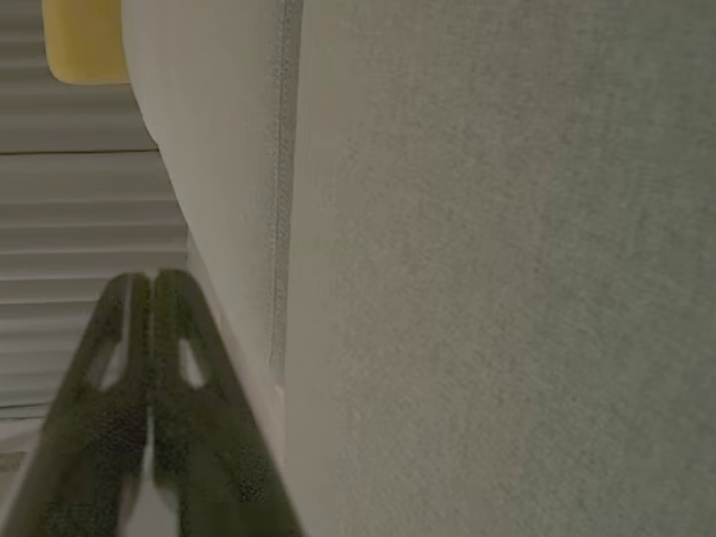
Need depth of point (117,255) from the camera. Tell me briefly. -> Relative to the camera, point (117,255) sits at a depth of 156.6 inches.
Give the depth of point (37,367) relative to the camera. Tell me briefly. -> Looking through the camera, point (37,367) is about 160.9 inches away.
Give me the range from the camera to point (633,492). Tell me briefly. -> Relative to the camera, point (633,492) sits at a depth of 7.3 inches.
